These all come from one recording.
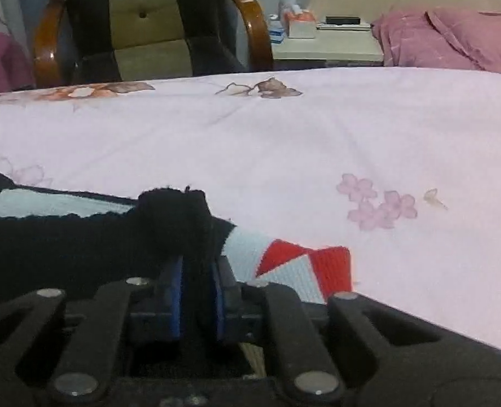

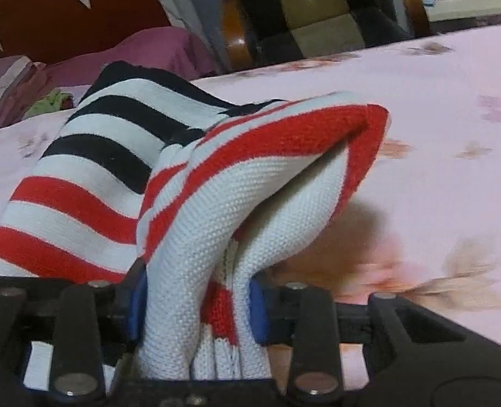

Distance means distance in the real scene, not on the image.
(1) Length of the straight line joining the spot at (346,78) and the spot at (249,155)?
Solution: 309 mm
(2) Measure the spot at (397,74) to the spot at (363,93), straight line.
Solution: 46 mm
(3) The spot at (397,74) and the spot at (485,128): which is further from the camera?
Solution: the spot at (397,74)
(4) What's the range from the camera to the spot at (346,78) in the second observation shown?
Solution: 396 mm
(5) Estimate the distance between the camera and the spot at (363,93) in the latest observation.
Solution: 372 mm
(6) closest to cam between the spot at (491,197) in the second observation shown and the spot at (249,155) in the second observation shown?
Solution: the spot at (249,155) in the second observation shown
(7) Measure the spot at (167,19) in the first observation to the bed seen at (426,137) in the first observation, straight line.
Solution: 1059 mm
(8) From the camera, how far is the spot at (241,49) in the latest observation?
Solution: 1037 mm
